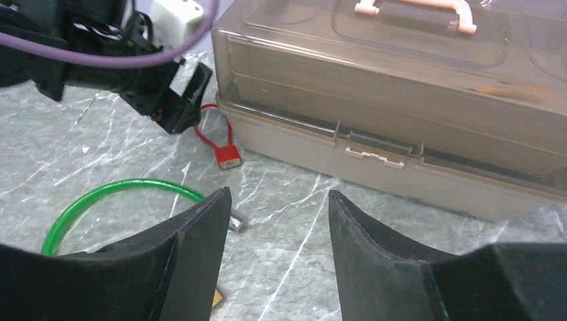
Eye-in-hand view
### Find the depth of the spot at (523,93).
about 25.6 centimeters

### How far is the spot at (502,124) from me, looking through this camera?
about 27.9 centimeters

### i need the depth for the spot at (189,182)
about 43.7 centimeters

### What distance separates the spot at (189,182) from the spot at (206,45)?
about 31.6 centimeters

### I need the actual distance from the spot at (399,111) to the spot at (347,239), not the on-screen one.
about 24.6 centimeters

